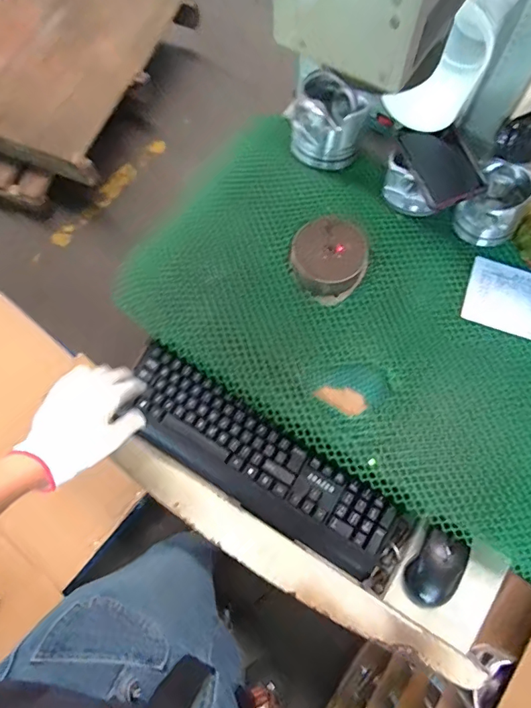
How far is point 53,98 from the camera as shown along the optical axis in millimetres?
1522

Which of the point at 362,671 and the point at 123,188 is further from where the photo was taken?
the point at 123,188

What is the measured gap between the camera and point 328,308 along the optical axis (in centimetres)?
62.7

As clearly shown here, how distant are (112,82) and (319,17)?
5.123ft

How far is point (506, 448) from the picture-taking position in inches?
22.54

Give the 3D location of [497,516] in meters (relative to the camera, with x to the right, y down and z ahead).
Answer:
(0.280, 0.196, 0.550)

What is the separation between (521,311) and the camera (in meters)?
0.633

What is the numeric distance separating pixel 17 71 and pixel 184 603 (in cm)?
173.4

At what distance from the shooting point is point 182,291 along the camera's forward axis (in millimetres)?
648

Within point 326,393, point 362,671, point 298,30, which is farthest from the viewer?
point 362,671

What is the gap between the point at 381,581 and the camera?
24.24 inches

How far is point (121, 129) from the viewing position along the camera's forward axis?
1.617 m

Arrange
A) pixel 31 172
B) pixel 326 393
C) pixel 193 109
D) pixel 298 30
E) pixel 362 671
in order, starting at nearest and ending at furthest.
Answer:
pixel 298 30 → pixel 326 393 → pixel 362 671 → pixel 31 172 → pixel 193 109

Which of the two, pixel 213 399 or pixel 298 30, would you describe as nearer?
pixel 298 30

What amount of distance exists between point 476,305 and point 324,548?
0.396 metres

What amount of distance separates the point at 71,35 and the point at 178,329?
153.0 centimetres

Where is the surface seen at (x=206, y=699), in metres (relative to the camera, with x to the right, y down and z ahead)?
(-0.053, 0.310, 0.408)

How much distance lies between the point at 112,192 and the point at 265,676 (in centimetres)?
158.3

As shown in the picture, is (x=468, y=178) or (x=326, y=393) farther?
(x=468, y=178)

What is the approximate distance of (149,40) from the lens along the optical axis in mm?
1590

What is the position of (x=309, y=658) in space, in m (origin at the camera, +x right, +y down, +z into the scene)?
(0.111, 0.768, 1.152)

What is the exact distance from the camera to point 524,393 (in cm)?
59.4

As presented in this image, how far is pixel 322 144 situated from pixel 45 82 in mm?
1311
